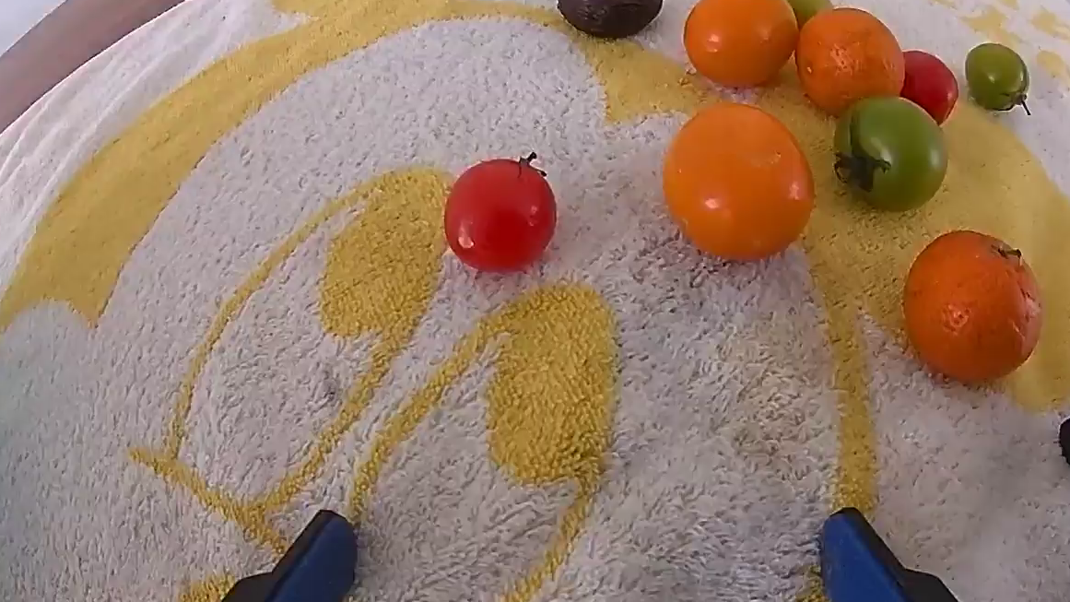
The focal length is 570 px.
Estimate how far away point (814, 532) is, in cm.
10.9
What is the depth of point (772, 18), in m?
0.15
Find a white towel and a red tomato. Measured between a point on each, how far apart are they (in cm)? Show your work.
White towel: pixel (681, 584), depth ≈ 10.5 cm
Red tomato: pixel (499, 214), depth ≈ 12.4 cm
Offset across the image ≈ 8.6 cm
Depth offset = 12.4 - 10.5 = 1.9 cm
Total distance = sqrt(offset across the image^2 + depth offset^2) = sqrt(8.6^2 + 1.9^2) = 8.8 cm
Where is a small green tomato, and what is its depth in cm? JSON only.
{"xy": [995, 76], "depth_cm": 16.2}
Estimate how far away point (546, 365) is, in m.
0.13
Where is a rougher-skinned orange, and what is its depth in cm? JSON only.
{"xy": [970, 304], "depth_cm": 10.5}
